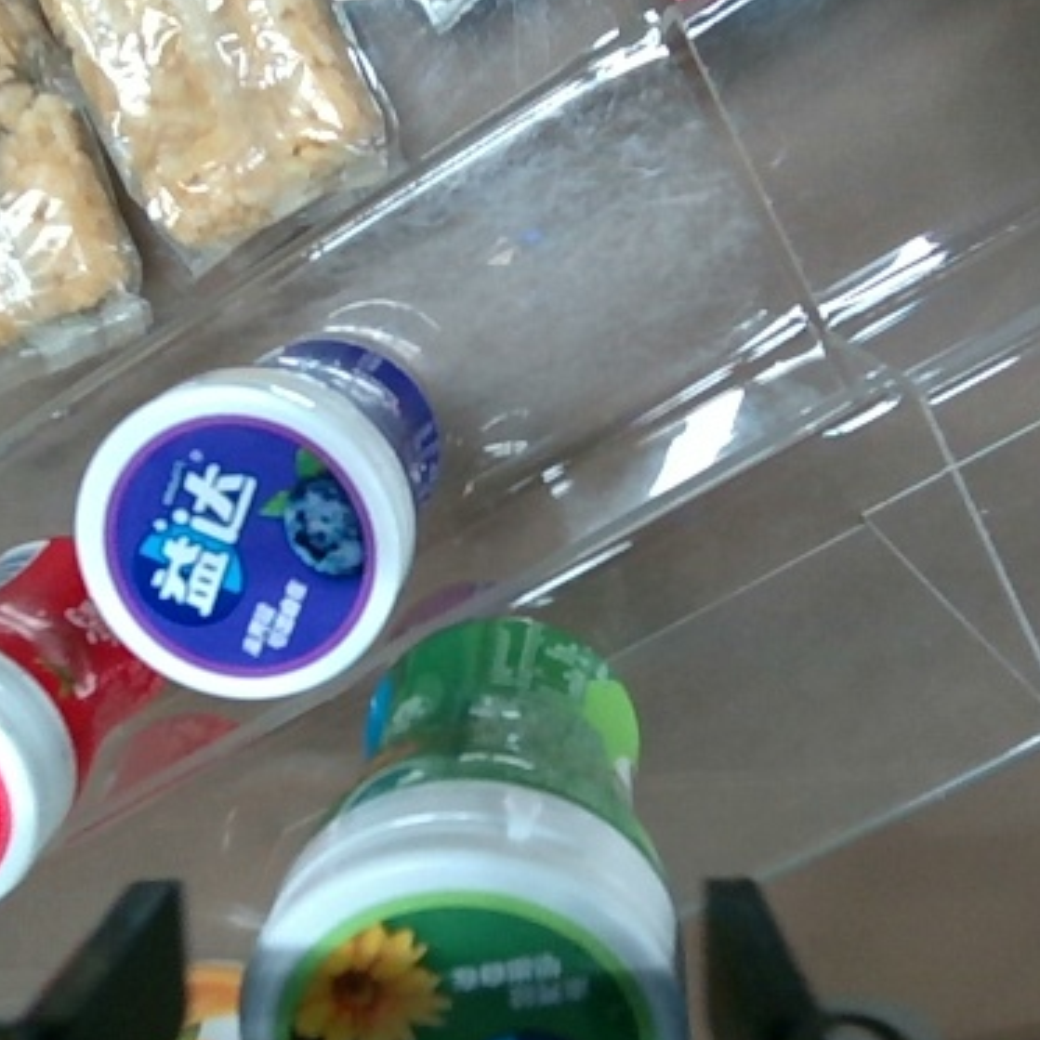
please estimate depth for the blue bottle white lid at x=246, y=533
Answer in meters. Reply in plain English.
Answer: Somewhere near 0.176 m.
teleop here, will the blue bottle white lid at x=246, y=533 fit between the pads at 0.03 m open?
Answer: No
